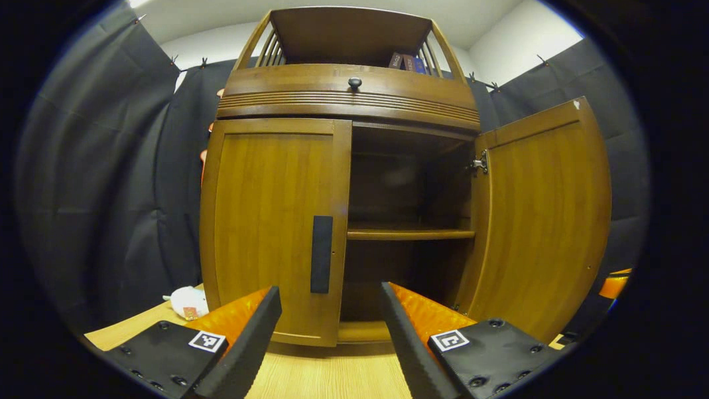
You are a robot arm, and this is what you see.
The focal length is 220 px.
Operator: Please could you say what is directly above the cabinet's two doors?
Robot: A drawer with a round knob
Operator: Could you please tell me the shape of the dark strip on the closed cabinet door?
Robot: A tall, narrow rectangle
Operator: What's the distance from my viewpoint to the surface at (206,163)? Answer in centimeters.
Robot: Approx. 33.6 cm
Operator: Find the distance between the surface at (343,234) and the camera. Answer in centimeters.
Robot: Approx. 37.0 cm
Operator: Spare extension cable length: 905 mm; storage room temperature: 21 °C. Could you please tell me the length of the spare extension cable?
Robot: 905 mm
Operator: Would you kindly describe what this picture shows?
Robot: A wooden cabinet with its right door open and its left door closed stands in front of dark curtains, with a gripper's two black and orange fingers in the foreground.
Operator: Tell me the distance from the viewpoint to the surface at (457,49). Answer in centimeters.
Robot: Approx. 119.3 cm
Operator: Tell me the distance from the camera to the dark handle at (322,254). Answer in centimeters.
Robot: Approx. 33.0 cm
